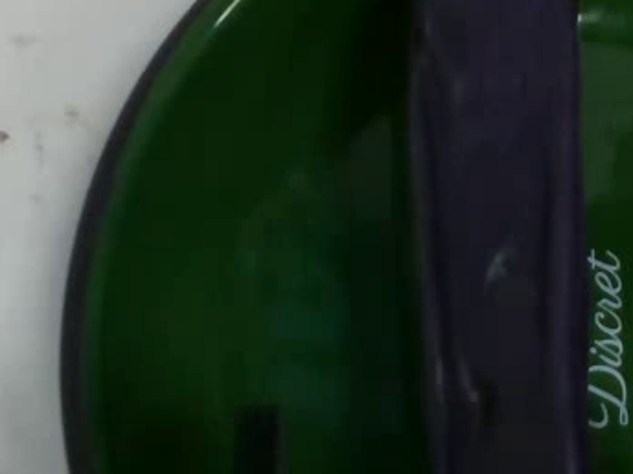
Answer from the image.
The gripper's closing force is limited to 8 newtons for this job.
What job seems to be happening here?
unclear, perhaps handling a round green object
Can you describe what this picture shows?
A blurry close-up shows a glossy, round, dark green object with a dark rim, crossed by a dark purple strip, with the word "Discret" in pale script at the right and a pale surface at the left.
Determine whether the spot at pixel (70, 109) or the point at (505, 252) is closer to the camera.
point at (505, 252)
As seen in the photo, which lies farther from the camera: the spot at pixel (615, 90) or the spot at pixel (254, 24)?
spot at pixel (615, 90)
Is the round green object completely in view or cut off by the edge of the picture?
cut off by the edge
Looking at this photo, what's the depth of the spot at pixel (374, 423)? Give it in meters.
0.230
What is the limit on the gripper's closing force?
8 newtons
